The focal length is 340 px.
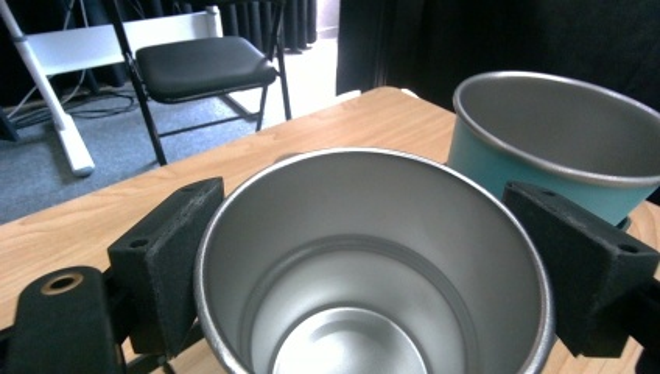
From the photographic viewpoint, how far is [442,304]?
0.324ft

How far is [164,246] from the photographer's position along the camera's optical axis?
6.7 centimetres

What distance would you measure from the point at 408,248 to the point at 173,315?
0.065 meters

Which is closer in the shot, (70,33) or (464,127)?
(464,127)

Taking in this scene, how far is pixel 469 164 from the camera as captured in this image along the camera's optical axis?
5.42 inches

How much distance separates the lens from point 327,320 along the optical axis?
0.111 m

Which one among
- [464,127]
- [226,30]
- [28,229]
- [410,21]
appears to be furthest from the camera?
[226,30]

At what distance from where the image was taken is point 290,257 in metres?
0.100

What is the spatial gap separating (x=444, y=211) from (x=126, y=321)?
3.12 inches

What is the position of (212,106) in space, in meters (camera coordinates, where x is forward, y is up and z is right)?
(1.699, 0.406, -0.593)

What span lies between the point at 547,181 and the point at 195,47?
1.194 m

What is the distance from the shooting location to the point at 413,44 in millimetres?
1430

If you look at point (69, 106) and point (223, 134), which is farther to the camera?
point (69, 106)

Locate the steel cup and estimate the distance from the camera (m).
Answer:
(374, 265), 0.108 m

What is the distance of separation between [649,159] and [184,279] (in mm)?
172

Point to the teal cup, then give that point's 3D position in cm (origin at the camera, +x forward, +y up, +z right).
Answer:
(554, 141), at (17.1, 2.4, 11.5)

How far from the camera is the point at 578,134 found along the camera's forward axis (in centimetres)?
16.4

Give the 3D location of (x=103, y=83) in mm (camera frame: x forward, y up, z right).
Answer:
(1734, 538, -1173)

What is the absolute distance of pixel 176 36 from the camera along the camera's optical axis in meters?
1.577
